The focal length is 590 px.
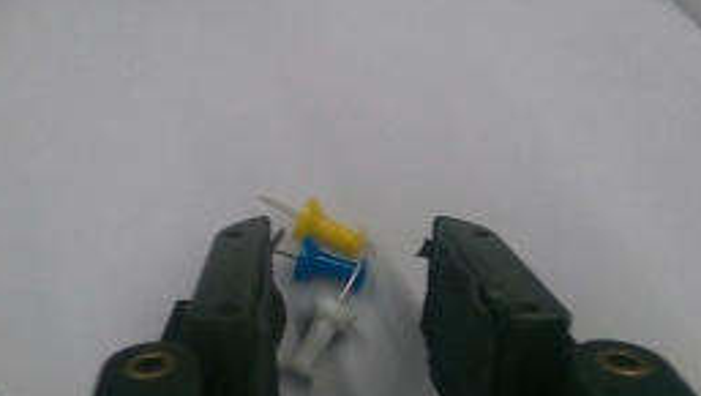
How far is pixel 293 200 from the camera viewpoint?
12.5 cm

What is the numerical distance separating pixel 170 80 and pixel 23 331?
67 millimetres

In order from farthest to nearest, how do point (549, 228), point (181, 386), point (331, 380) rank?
1. point (549, 228)
2. point (331, 380)
3. point (181, 386)

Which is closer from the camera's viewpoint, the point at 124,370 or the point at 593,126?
the point at 124,370

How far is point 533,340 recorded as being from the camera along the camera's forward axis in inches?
2.65

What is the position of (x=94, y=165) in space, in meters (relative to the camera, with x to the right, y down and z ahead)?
(-0.056, -0.007, 0.126)

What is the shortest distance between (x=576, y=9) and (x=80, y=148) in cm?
13.0

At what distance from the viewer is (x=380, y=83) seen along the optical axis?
145mm

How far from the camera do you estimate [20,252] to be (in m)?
0.113

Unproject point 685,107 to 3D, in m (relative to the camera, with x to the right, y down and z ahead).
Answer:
(0.078, -0.021, 0.146)

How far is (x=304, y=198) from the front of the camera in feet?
0.411

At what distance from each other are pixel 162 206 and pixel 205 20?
57 millimetres

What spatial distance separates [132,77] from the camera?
0.140 m

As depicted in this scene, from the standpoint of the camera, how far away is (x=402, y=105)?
141mm

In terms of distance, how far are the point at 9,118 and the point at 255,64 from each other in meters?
0.059

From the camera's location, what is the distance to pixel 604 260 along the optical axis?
0.122 meters

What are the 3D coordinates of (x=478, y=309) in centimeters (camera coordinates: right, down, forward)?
(1.6, 1.4, 7.3)

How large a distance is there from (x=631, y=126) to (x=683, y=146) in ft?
0.038

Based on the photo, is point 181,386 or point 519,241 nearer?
point 181,386

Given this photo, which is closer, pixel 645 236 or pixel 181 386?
pixel 181 386

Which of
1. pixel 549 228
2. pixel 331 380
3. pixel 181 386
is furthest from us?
pixel 549 228

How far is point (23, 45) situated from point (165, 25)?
3.6cm

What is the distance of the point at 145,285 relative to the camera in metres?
0.112
